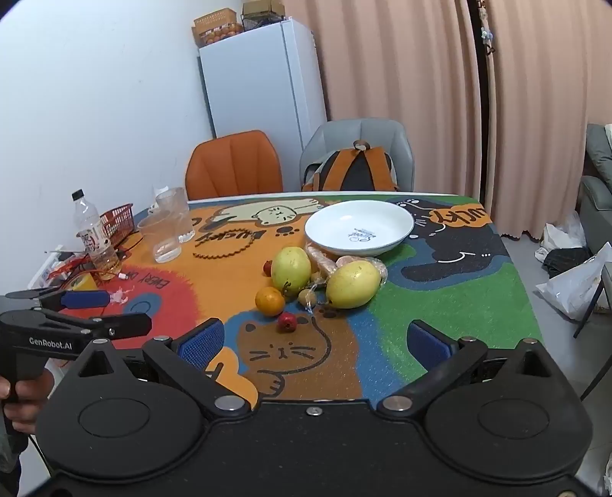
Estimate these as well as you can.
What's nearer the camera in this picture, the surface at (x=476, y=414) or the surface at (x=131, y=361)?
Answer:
surface at (x=476, y=414)
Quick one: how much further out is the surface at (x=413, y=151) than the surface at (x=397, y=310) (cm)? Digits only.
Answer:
125
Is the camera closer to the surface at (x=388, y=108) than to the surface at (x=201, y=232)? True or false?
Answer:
false
